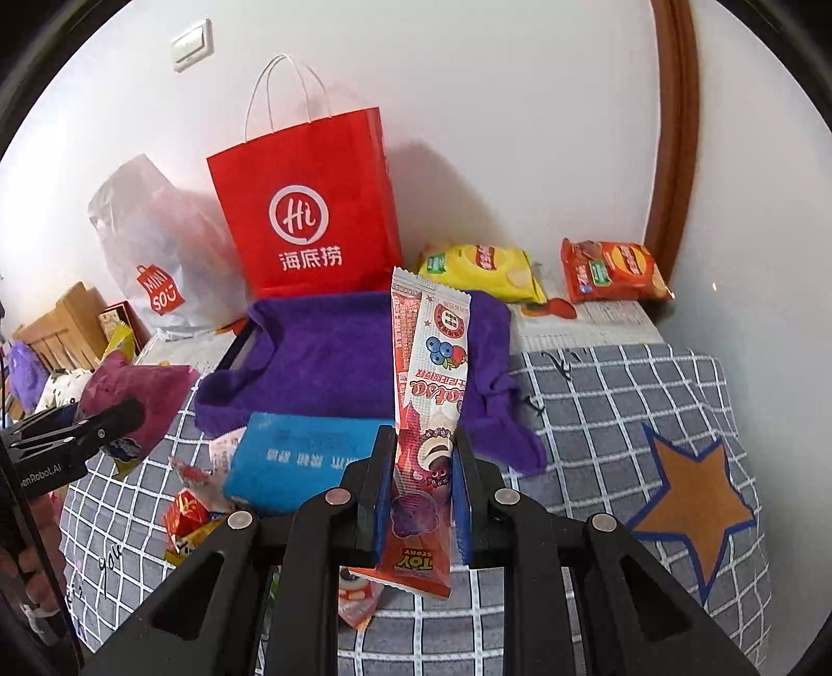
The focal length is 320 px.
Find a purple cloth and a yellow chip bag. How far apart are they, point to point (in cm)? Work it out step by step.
Purple cloth: pixel (338, 353), depth ≈ 38.5 cm
Yellow chip bag: pixel (483, 270), depth ≈ 43.1 cm
Difference in the image plane ≈ 22.2 cm
Depth difference = 43.1 − 38.5 = 4.6 cm
Straight-line distance = √(difference in the image plane² + depth difference²) = √(22.2² + 4.6²) = 22.7 cm
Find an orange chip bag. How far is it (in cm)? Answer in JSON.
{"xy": [611, 273], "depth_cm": 41.8}
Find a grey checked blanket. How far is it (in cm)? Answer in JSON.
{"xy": [624, 405], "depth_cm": 29.1}
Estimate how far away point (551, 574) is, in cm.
4.9
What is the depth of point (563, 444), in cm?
26.9
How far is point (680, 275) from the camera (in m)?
0.426
